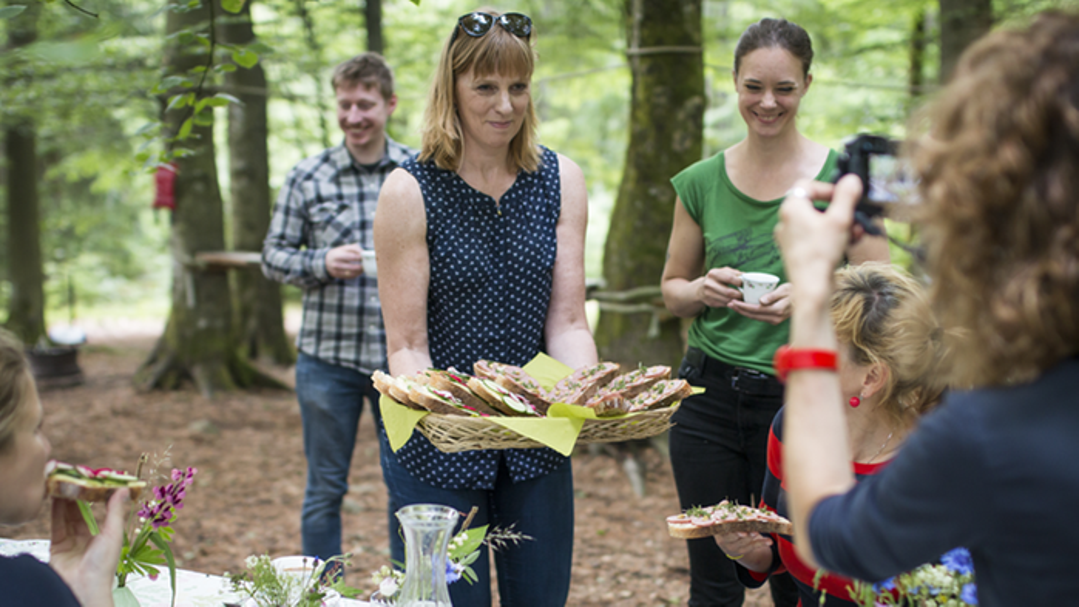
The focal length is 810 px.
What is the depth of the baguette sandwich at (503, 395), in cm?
184.2
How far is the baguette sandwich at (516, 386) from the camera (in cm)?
194.1
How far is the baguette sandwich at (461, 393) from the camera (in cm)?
187.6
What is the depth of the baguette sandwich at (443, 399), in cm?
179.8
